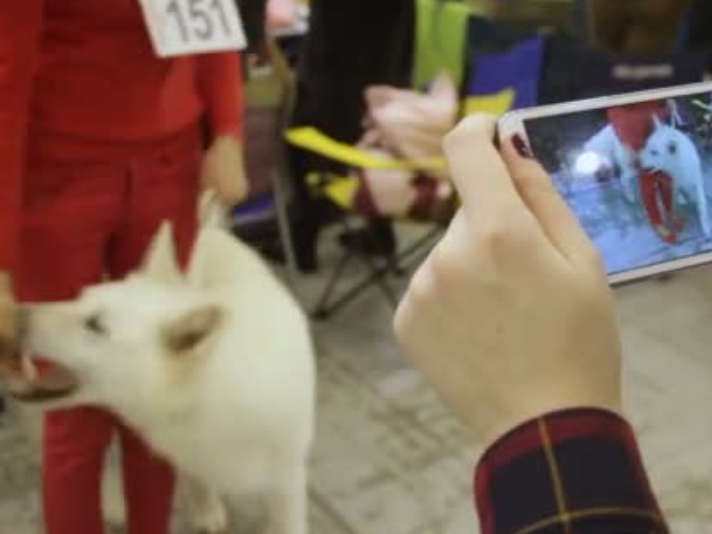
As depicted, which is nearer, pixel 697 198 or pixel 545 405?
pixel 545 405

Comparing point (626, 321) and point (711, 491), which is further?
point (626, 321)

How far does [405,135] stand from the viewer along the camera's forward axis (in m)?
2.40

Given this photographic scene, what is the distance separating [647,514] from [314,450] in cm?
169

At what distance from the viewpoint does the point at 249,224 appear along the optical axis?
2881 mm

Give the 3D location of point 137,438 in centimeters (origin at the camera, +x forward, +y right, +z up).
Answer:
(159, -36, -28)

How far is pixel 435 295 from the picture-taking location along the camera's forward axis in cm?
57

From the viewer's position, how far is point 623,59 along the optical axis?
2.64 meters

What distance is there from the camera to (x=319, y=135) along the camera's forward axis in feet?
7.88

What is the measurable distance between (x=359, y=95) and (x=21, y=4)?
147 centimetres

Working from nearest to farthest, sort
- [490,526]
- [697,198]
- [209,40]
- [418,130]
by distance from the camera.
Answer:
[490,526] → [697,198] → [209,40] → [418,130]

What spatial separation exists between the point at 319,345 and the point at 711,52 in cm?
147

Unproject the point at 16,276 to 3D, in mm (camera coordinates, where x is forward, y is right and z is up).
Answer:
(1411, -489, -14)

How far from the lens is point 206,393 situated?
1503 millimetres

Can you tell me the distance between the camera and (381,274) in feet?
8.65

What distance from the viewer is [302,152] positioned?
2.73 meters

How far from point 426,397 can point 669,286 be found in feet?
3.18

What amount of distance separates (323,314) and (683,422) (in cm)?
97

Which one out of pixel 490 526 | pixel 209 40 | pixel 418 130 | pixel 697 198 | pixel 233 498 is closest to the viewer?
pixel 490 526

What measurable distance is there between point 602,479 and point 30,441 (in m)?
1.89

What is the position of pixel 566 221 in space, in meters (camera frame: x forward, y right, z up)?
(0.56, 0.12, 0.03)

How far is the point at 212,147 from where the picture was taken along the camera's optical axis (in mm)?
1498

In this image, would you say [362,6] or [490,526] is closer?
[490,526]
